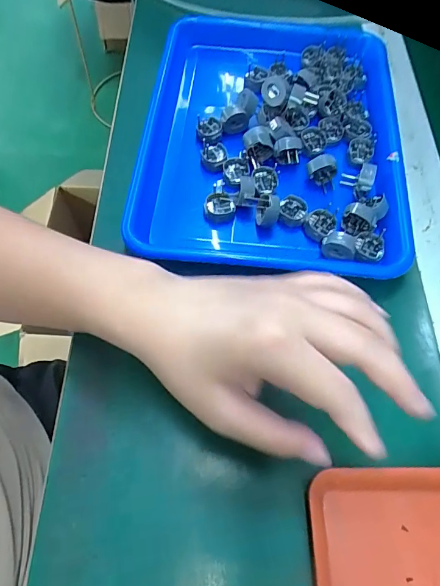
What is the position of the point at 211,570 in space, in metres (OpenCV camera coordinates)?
(-0.006, 0.185, 0.273)

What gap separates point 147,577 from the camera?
0.27 m

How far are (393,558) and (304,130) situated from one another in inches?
14.86

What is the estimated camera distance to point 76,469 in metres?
0.29

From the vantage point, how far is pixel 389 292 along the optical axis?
36.0 cm

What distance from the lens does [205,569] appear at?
0.27 metres

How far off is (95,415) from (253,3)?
69.8 cm

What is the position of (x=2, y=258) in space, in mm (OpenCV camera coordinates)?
(-158, -25, 296)

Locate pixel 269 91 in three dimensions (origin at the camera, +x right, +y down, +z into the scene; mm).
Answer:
(51, -208, 423)

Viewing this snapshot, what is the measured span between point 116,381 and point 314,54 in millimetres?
432

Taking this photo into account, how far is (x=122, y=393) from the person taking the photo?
302 mm

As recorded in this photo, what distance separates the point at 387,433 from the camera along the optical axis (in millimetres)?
294

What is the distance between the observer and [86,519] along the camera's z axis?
28.0 cm

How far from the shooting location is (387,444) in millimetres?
293

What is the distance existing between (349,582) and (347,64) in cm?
50.6

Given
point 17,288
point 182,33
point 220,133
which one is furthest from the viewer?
point 182,33

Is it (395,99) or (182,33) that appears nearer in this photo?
(395,99)

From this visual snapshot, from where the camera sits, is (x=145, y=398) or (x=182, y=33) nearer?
(x=145, y=398)

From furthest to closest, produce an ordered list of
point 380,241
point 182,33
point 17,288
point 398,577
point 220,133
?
point 182,33 → point 220,133 → point 380,241 → point 17,288 → point 398,577

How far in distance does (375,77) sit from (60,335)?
741 mm

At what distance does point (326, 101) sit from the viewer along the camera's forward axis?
1.411ft

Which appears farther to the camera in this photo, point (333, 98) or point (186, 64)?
point (186, 64)

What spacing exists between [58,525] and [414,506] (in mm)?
240
